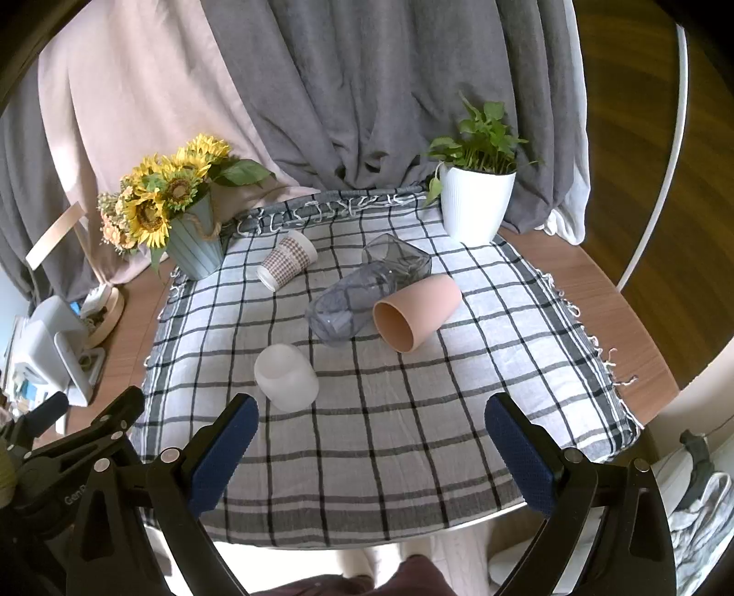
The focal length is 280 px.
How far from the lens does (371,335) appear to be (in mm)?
392

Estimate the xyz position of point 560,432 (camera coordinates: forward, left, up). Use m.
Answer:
(0.267, -0.232, -0.144)

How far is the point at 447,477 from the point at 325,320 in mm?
228

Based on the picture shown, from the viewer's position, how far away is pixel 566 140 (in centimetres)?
37.1

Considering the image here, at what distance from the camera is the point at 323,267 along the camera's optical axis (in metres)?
0.496

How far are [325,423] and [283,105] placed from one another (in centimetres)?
54.1

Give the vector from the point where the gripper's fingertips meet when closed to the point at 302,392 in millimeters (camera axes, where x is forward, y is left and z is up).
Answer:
(178, 79, -51)

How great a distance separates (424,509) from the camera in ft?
0.777

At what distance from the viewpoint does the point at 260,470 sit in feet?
0.899

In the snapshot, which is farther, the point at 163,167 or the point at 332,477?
the point at 163,167

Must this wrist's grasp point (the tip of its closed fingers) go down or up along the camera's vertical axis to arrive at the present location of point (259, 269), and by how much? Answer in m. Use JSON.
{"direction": "up", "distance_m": 0.111}

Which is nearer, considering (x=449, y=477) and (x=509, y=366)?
(x=449, y=477)

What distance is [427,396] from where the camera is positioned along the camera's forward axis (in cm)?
32.5

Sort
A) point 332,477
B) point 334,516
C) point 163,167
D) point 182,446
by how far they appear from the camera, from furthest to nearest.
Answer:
1. point 163,167
2. point 182,446
3. point 332,477
4. point 334,516

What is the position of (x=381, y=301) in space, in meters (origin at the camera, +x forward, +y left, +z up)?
(0.342, -0.013, 0.016)

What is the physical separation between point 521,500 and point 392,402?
0.644 ft

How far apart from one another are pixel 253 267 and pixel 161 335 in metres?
0.229

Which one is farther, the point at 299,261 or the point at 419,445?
the point at 299,261

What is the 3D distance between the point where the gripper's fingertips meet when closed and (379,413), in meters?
0.202

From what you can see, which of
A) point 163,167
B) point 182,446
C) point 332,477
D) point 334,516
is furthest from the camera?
point 163,167

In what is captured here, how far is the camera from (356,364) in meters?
0.362

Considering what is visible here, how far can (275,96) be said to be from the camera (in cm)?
39.1

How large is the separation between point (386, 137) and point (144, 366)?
24.39 inches

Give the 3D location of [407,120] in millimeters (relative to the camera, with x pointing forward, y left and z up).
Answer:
(453, -72, 379)

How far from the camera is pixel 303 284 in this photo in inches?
18.57

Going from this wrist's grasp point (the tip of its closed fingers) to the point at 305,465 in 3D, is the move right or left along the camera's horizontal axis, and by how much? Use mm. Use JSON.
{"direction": "left", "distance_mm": 74}

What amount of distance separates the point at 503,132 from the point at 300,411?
489 mm
